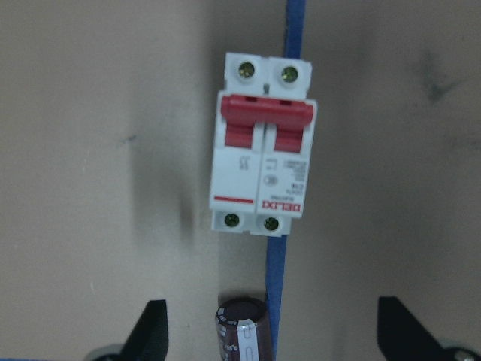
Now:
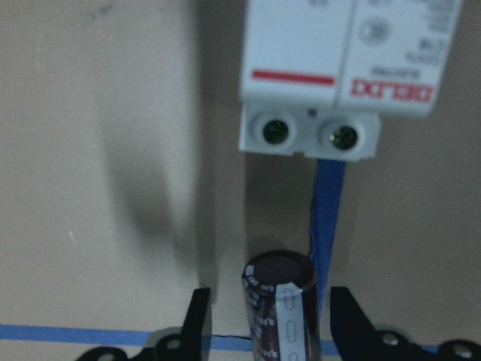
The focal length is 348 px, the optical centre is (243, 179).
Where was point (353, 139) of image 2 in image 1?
[276, 224]
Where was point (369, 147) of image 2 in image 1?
[286, 229]
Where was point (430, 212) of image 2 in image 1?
[348, 269]
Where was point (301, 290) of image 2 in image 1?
[255, 324]
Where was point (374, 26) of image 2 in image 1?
[270, 178]
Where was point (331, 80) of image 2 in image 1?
[252, 201]
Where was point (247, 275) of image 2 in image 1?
[219, 314]
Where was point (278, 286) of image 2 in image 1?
[239, 321]
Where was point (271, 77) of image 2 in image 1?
[223, 199]
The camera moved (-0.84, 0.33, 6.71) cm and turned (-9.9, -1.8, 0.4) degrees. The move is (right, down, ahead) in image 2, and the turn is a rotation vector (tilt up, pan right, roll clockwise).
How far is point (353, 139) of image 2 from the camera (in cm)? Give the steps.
Match in image 1: (276, 224)
Lens distortion: small
With the camera's turn undone = (276, 224) rotated by (9.9, 1.8, -0.4) degrees = (287, 163)
Parallax in x = 287 - 353 = -66 px
Pixels from centre = 287 - 243 = 44 px
Depth = (focal length * move right - pixels from centre * move ahead) / parallax = (348 * (-0.84) - 44 * 6.71) / (-66) = (-292.32 - 295.24) / (-66) = -587.56 / (-66) = 8.9 cm
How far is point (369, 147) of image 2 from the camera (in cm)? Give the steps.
Match in image 1: (286, 229)
Lens distortion: small
With the camera's turn undone = (286, 229) rotated by (9.9, 1.8, -0.4) degrees = (297, 168)
Parallax in x = 297 - 369 = -72 px
Pixels from centre = 297 - 243 = 54 px
Depth = (focal length * move right - pixels from centre * move ahead) / parallax = (348 * (-0.84) - 54 * 6.71) / (-72) = (-292.32 - 362.34) / (-72) = -654.66 / (-72) = 9.1 cm
